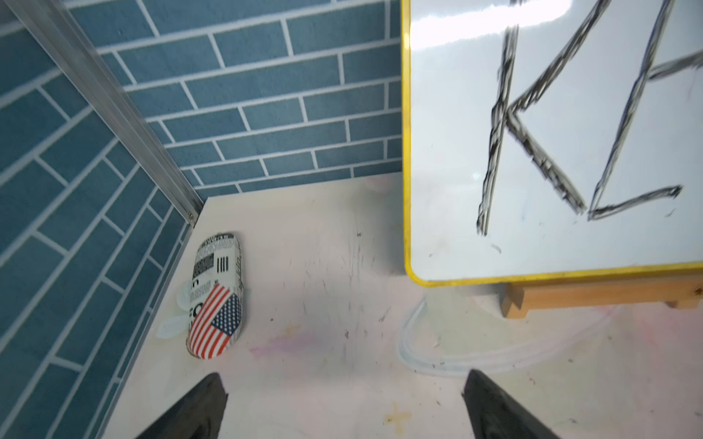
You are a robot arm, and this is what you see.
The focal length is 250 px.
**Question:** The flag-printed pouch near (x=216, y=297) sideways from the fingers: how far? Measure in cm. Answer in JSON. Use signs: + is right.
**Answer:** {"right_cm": -14.2}

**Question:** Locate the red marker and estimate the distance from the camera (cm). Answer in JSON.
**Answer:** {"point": null, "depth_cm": null}

